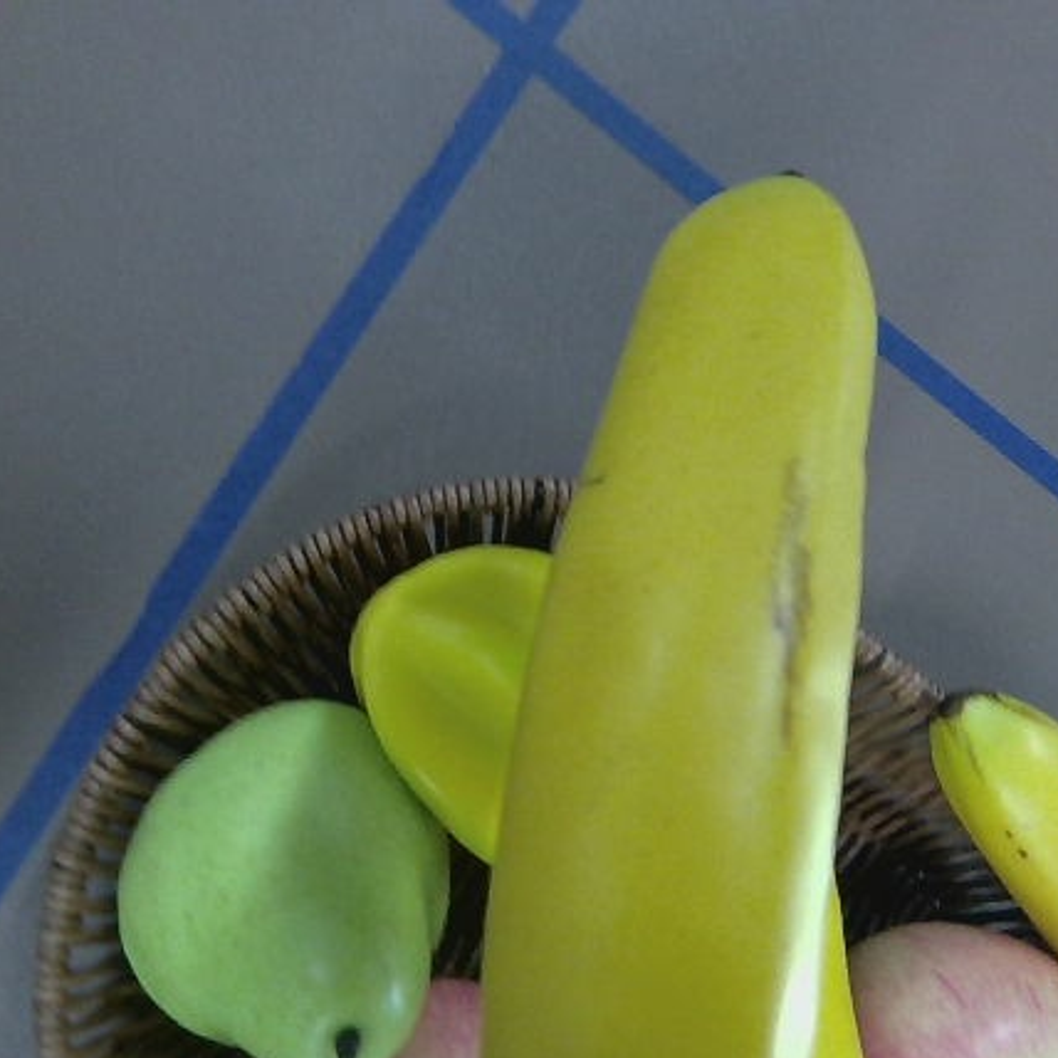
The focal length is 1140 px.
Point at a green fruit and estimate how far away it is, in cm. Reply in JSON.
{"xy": [283, 866], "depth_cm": 22.3}
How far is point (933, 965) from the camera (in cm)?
28.0
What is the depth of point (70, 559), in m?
0.293
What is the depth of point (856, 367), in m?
0.146
